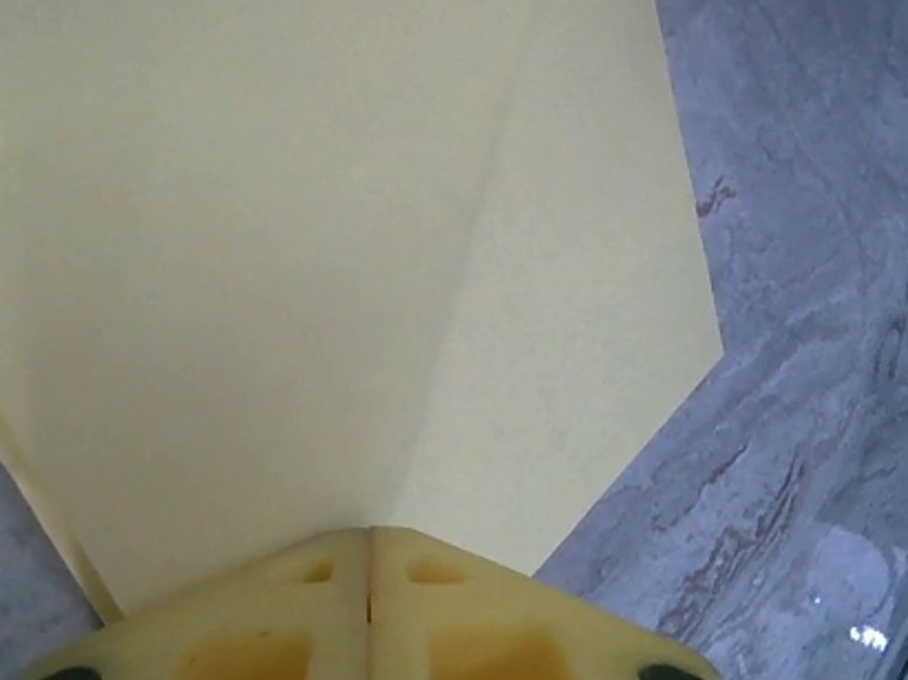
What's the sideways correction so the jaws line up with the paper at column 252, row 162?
For the paper at column 252, row 162: 1.0 cm left.

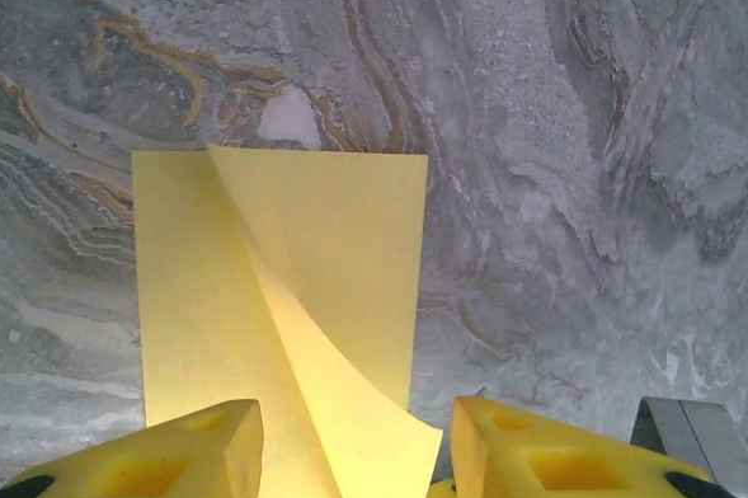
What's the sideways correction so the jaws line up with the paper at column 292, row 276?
For the paper at column 292, row 276: 1.9 cm left.

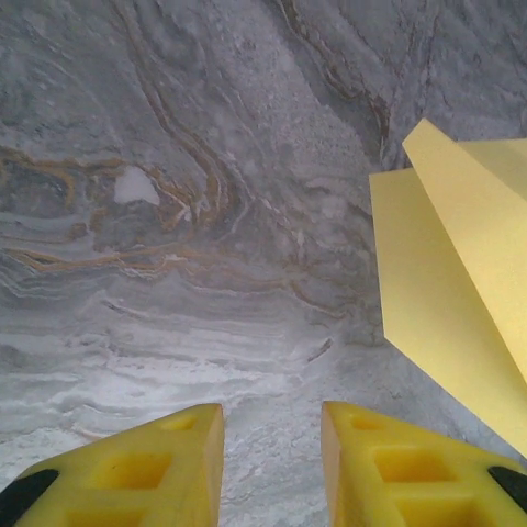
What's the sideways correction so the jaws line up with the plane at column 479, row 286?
For the plane at column 479, row 286: 10.5 cm right.

